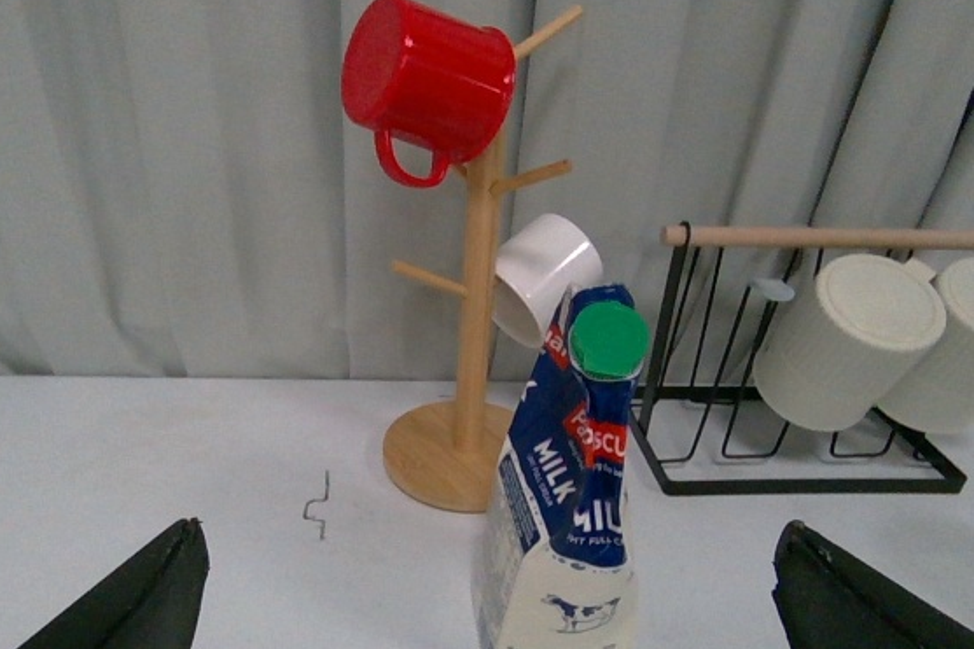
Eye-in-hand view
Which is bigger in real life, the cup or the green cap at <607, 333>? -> cup
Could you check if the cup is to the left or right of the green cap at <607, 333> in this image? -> left
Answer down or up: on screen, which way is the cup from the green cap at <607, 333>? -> up
